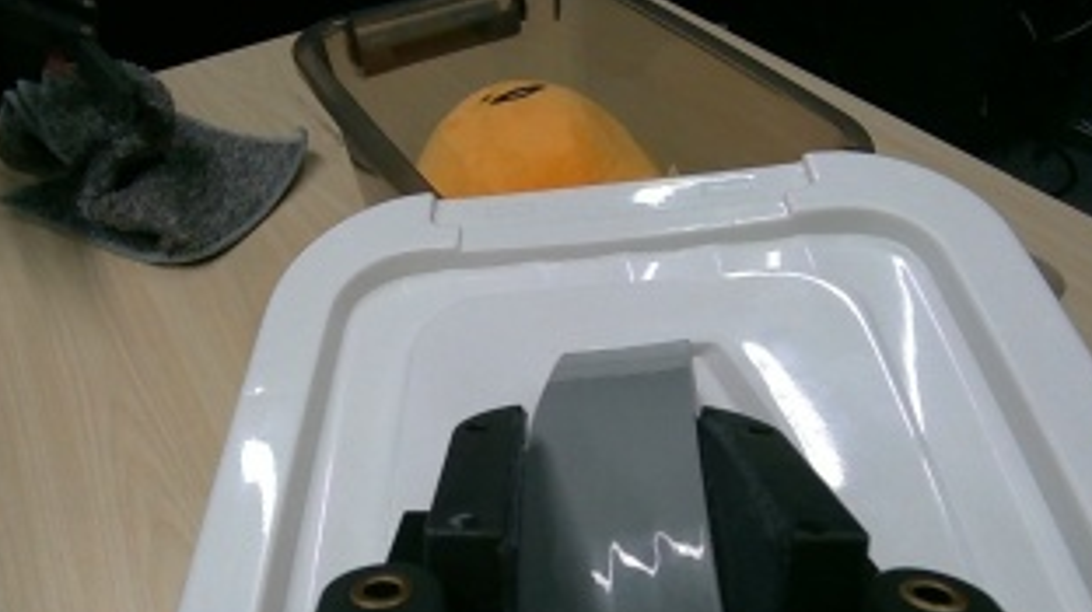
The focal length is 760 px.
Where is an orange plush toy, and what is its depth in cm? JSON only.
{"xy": [526, 138], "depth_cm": 32.9}
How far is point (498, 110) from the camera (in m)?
0.346
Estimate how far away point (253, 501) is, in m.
0.139
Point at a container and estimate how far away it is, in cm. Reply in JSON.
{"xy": [397, 57], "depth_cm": 38.8}
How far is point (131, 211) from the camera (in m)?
0.441
